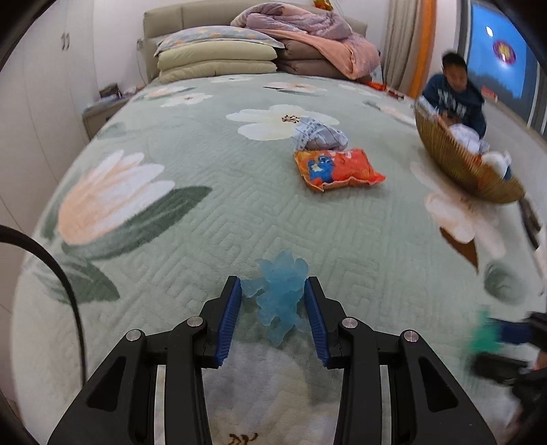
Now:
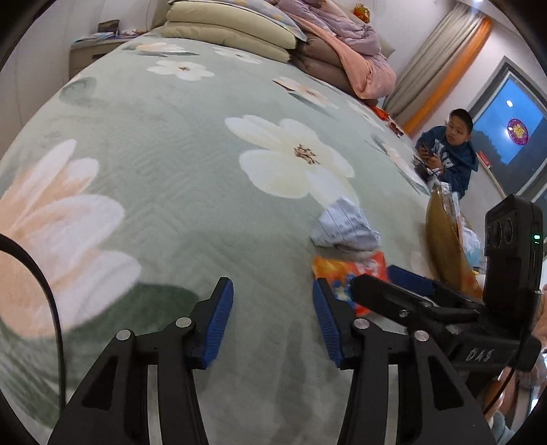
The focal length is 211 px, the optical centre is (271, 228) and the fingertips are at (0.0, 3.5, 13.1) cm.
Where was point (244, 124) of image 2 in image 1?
[240, 114]
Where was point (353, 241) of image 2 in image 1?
[318, 138]
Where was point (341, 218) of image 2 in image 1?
[303, 128]
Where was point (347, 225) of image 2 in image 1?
[309, 128]
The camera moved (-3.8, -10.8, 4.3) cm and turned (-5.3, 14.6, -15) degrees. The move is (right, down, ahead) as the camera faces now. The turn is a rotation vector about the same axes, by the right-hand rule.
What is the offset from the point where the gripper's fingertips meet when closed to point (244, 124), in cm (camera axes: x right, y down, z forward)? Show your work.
In image 1: (240, 114)
Lens distortion: too large to triangulate
Depth by eye ≈ 24.3 cm
Right of the camera ≈ -3.4 cm
Down from the camera ≈ -13.3 cm
From the fingertips = (right, down, depth) − fingertips = (-3.4, -13.3, 24.3) − (0.0, 3.5, 13.1) = (-3.4, -16.8, 11.2) cm
If I closed now, would that point be between the fingertips? no
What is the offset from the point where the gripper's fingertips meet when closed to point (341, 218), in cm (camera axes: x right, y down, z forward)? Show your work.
In image 1: (303, 128)
Lens distortion: too large to triangulate
Depth by eye ≈ 15.0 cm
Right of the camera ≈ 5.2 cm
Down from the camera ≈ -0.8 cm
From the fingertips = (right, down, depth) − fingertips = (5.2, -0.8, 15.0) − (0.0, 3.5, 13.1) = (5.2, -4.3, 1.9) cm
If I closed now, would that point be between the fingertips? no
